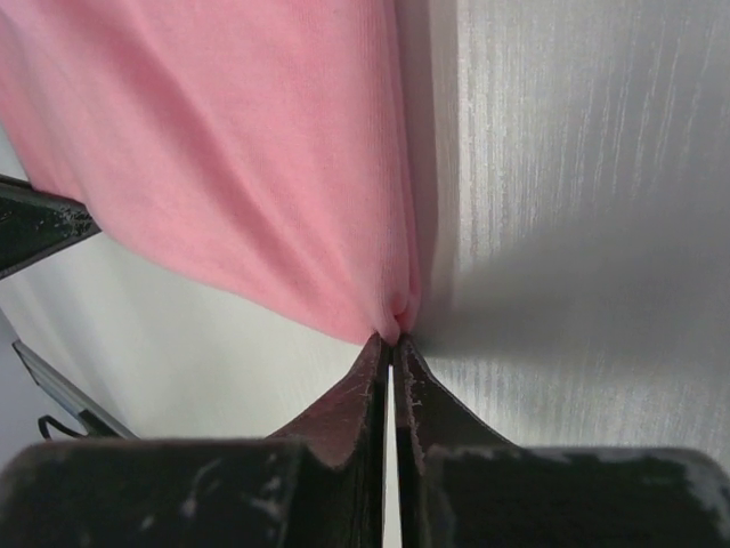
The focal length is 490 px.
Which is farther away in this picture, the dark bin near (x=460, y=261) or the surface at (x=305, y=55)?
I don't see any dark bin in this image.
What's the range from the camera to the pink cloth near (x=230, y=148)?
around 0.154 m
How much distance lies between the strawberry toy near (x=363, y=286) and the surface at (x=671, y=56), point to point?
I don't see the strawberry toy anywhere in the frame.
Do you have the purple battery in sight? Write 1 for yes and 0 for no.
0
